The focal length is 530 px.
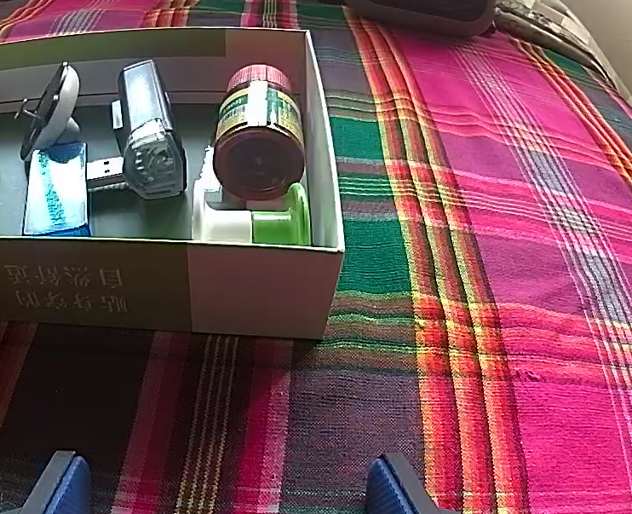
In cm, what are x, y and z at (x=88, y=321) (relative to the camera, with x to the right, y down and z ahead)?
(-6.4, 1.7, 13.6)

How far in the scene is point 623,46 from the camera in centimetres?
52.1

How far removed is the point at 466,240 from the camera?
189 mm

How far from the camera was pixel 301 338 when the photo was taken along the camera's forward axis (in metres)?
0.147

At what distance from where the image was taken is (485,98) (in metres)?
0.289

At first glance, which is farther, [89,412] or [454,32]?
[454,32]

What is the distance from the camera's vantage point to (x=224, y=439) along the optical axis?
0.123 metres

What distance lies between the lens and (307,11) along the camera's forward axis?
0.367 metres

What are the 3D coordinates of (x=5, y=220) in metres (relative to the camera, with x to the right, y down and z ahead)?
(-0.112, -0.017, 0.167)

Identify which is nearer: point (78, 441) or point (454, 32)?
point (78, 441)

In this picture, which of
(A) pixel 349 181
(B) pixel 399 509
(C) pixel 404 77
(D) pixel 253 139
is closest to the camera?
(B) pixel 399 509

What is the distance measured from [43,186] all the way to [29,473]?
0.096 m

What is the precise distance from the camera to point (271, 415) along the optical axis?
0.424ft

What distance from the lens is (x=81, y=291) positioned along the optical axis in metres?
0.128

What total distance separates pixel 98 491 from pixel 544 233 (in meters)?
0.185

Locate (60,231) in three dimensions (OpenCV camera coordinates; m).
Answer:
(-0.076, -0.009, 0.144)

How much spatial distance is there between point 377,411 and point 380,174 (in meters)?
0.108

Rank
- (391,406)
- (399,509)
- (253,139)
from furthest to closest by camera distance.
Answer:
1. (253,139)
2. (391,406)
3. (399,509)

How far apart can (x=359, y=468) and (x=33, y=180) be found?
0.454 feet

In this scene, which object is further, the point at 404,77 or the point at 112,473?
the point at 404,77

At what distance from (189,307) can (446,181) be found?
0.420ft

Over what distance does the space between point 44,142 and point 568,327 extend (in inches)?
7.78

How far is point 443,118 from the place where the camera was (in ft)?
0.849
